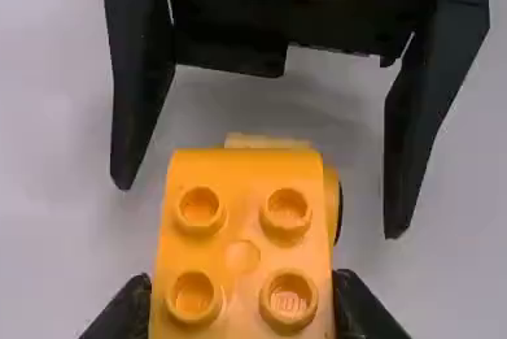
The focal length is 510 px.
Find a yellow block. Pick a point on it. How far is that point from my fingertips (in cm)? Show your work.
Where the fingertips would meet: pixel (243, 300), depth ≈ 9.5 cm
Yellow block: pixel (243, 331), depth ≈ 8.3 cm
Forward = object depth − fingertip depth = 8.3 − 9.5 = -1.2 cm
Right of the fingertips ≈ 0.0 cm
Down from the fingertips ≈ 0.1 cm
Total distance = √(forward² + right² + down²) = √((-1.2)² + 0.0² + 0.1²) = 1.2 cm
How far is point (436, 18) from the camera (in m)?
0.17
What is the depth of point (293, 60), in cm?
28.7
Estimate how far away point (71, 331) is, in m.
0.17
